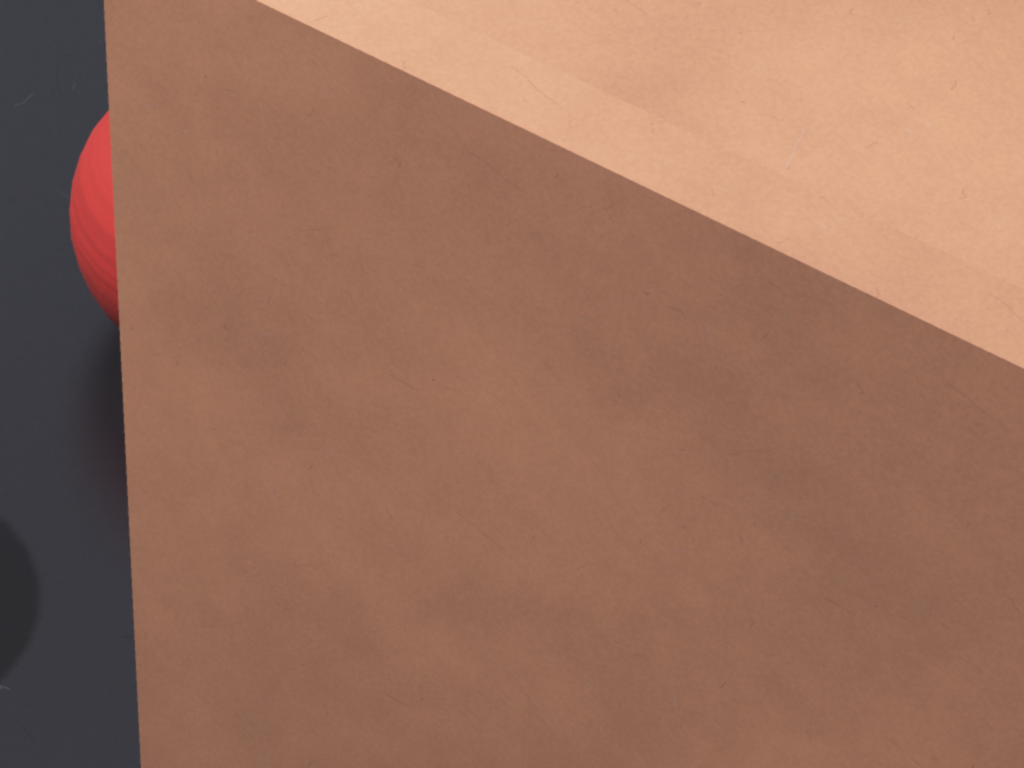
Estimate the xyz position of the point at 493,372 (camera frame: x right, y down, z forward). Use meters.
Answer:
(-0.003, -0.002, 0.598)

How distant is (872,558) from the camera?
573 mm

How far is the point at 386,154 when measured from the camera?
1.902ft

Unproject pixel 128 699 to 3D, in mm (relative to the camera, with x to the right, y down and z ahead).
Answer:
(-87, 71, 899)

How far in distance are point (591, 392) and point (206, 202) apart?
0.231ft

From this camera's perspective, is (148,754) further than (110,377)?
No

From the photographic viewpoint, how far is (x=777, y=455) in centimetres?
57.1

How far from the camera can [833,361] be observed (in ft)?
1.81

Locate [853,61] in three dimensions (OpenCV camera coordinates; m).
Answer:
(0.049, -0.046, 0.572)

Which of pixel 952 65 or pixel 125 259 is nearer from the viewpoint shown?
pixel 952 65

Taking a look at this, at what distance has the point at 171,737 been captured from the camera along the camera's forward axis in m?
0.72

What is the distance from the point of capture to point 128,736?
0.89 metres

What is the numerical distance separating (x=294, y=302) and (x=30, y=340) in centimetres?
36.8

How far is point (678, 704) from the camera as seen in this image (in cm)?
62.3

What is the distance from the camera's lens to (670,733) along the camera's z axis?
629 millimetres

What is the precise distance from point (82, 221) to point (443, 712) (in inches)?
11.98

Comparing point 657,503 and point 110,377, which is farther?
point 110,377

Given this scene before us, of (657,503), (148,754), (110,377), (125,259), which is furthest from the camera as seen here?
(110,377)

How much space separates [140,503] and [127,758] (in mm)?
221

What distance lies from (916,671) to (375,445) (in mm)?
97

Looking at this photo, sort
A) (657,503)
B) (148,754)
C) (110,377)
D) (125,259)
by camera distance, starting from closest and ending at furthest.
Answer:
(657,503), (125,259), (148,754), (110,377)

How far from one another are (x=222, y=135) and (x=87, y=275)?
35.0 centimetres

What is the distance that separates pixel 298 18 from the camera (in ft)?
1.88
